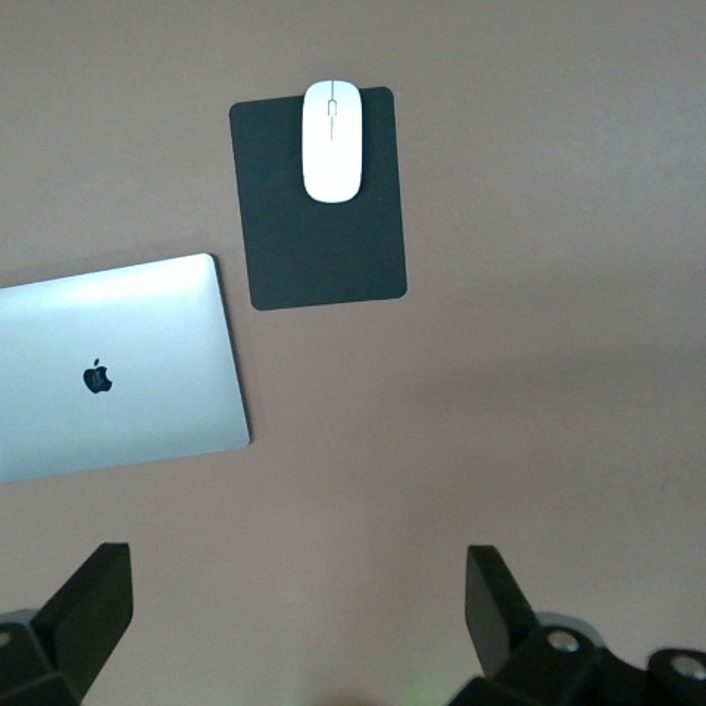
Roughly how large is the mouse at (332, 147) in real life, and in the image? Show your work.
True size ≈ 11.3 cm
Edge pixels: (332, 80), (332, 202)
Size in pixels = 202 − 80 = 122 px
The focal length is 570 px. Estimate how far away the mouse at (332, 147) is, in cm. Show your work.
Depth = focal length × true size ÷ size in pixels = 570 × 11.3 ÷ 122 = 52.8 cm
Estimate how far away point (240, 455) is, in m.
0.637
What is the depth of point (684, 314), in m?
0.596
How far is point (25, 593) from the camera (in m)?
0.676
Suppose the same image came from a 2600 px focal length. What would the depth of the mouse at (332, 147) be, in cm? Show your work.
Depth = focal length × true size ÷ size in pixels = 2600 × 11.3 ÷ 122 = 240.8 cm
